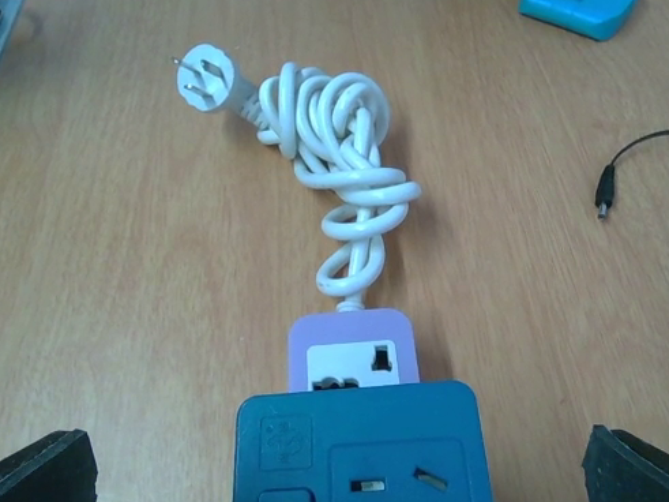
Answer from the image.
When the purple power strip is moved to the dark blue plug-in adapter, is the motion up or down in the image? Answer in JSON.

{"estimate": "down"}

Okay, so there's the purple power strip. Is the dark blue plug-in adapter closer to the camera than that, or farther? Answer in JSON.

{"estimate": "closer"}

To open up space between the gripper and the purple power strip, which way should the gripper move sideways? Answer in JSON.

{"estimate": "left"}

